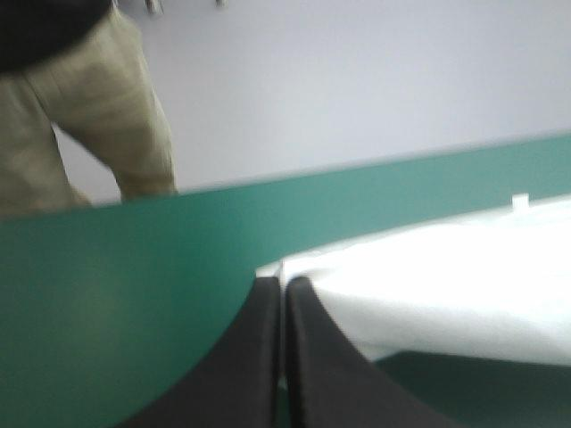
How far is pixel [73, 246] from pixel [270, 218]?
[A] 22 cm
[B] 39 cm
A
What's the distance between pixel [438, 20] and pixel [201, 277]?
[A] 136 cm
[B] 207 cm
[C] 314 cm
B
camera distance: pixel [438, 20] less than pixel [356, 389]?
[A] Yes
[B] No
B
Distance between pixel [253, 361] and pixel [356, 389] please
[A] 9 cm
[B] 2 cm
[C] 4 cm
B
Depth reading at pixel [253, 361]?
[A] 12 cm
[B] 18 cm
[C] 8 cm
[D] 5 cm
C
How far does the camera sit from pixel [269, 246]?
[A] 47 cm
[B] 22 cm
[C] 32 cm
A
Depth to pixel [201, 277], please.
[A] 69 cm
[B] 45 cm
B
